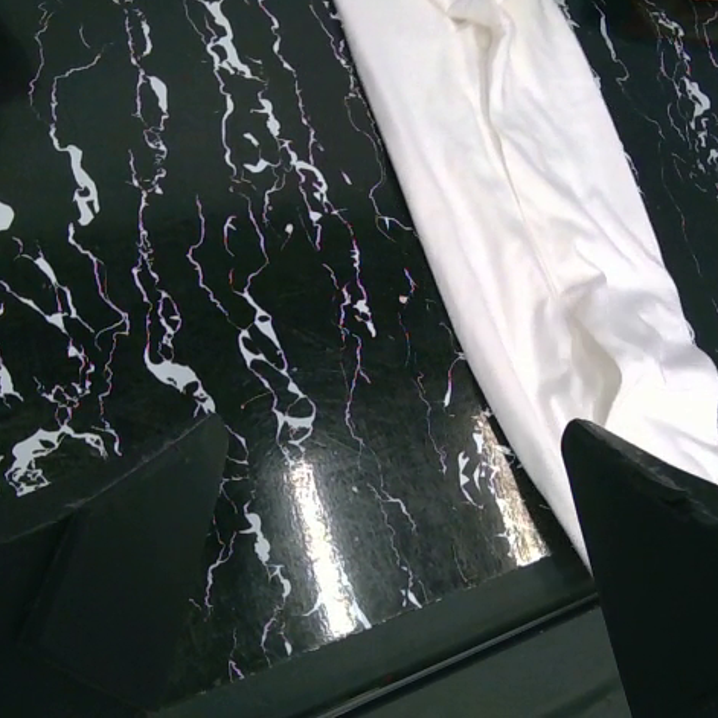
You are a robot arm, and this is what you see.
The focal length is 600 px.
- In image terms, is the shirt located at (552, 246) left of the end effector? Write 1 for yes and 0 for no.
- 0
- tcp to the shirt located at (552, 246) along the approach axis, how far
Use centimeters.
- Roughly 28.6 cm.
